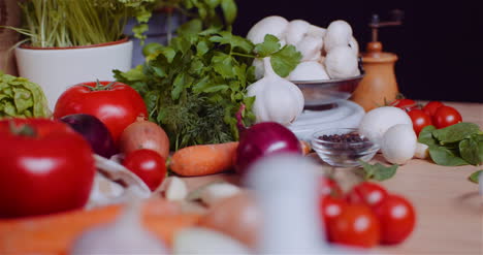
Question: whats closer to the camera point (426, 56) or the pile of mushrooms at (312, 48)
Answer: the pile of mushrooms at (312, 48)

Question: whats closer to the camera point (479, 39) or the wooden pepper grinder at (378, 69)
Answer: the wooden pepper grinder at (378, 69)

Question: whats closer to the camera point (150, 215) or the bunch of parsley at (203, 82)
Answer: point (150, 215)

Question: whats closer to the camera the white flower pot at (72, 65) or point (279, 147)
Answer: point (279, 147)

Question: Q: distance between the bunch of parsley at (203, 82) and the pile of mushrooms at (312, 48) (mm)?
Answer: 149 mm

